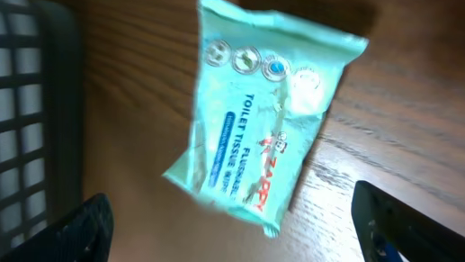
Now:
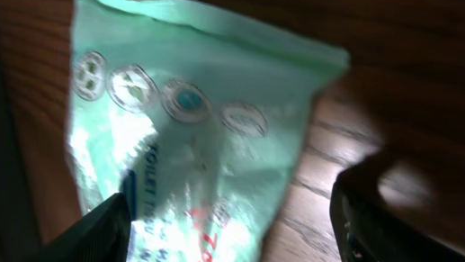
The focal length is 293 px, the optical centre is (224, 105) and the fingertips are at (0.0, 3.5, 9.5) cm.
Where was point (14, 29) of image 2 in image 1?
[107, 22]
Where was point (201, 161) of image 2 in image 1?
[277, 105]
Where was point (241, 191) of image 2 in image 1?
[295, 127]
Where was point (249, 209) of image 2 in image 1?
[299, 138]
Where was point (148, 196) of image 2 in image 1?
[239, 130]
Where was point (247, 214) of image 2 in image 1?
[298, 141]
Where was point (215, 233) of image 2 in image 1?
[275, 157]
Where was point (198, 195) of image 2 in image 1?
[270, 129]
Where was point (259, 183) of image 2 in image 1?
[305, 122]
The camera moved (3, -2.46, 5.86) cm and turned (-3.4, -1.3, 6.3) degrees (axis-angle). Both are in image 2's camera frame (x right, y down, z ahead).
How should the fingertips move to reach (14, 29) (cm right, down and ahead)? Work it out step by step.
Same point in image 1: (107, 22)
Lens distortion: small
Corrected for the turn = (107, 22) rotated by (3.4, 1.3, -6.3) degrees = (103, 17)
Shift in x = 103 - 14 = 89 px
Pixels from centre = 103 - 224 = -121 px
Depth = (focal length · move right - pixels from centre · move ahead) / shift = (293 · 3 - (-121) · 5.86) / 89 = (879 - (-709.06)) / 89 = 1588.06 / 89 = 17.8 cm
Right of the camera ≈ -12.9 cm
Down from the camera ≈ -4.7 cm
From the fingertips = (right, down, depth) - fingertips = (-12.9, -4.7, 17.8) - (0.0, 3.5, 9.5) = (-12.9, -8.2, 8.3) cm
Between the fingers? no
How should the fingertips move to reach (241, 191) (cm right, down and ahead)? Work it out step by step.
Same point in image 1: (295, 127)
Lens distortion: small
Corrected for the turn = (295, 127) rotated by (3.4, 1.3, -6.3) degrees = (303, 101)
Shift in y = 101 - 191 = -90 px
Pixels from centre = 101 - 105 = -4 px
Depth = (focal length · move down - pixels from centre · move ahead) / shift = (293 · (-2.46) - (-4) · 5.86) / (-90) = (-720.78 - (-23.44)) / (-90) = -697.34 / (-90) = 7.7 cm
Right of the camera = (x - centre x) · depth / focal length = (241 - 224) · 7.7 / 293 = 0.4 cm
Down from the camera = (y - centre y) · depth / focal length = (191 - 105) · 7.7 / 293 = 2.3 cm
From the fingertips = (right, down, depth) - fingertips = (0.4, 2.3, 7.7) - (0.0, 3.5, 9.5) = (0.4, -1.2, -1.8) cm
Between the fingers? no
